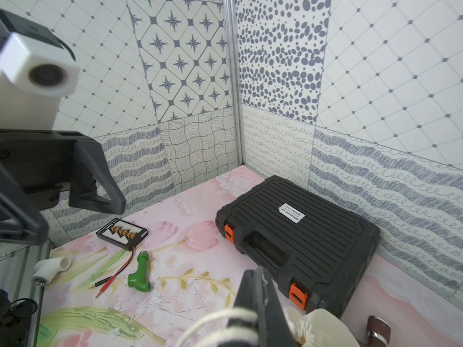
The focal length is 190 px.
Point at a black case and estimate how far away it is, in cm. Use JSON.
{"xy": [315, 254], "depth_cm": 43.7}
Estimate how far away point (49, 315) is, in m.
0.426
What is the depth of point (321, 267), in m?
0.411
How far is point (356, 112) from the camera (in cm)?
48.0
